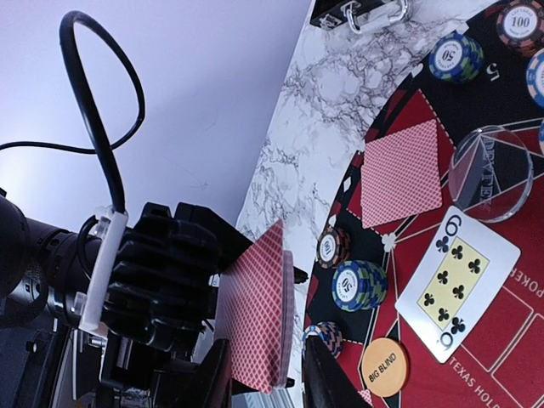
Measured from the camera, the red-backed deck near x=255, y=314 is 4.6 in away.
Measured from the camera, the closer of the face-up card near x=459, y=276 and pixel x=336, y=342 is the face-up card near x=459, y=276.
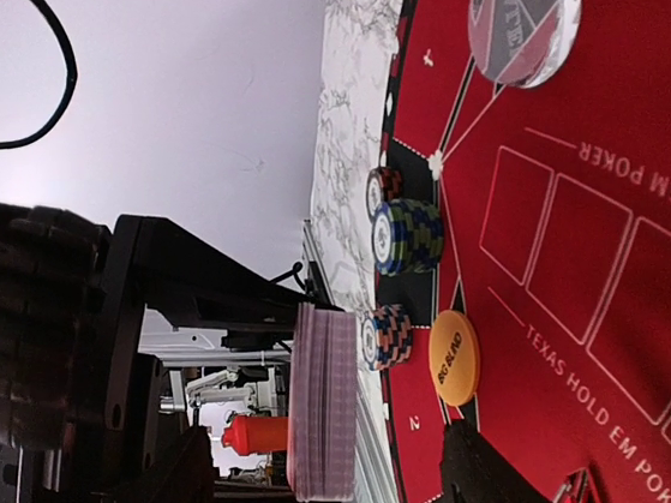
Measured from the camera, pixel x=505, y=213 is 6.1 in away.
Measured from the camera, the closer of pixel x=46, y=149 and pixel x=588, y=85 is pixel x=588, y=85.
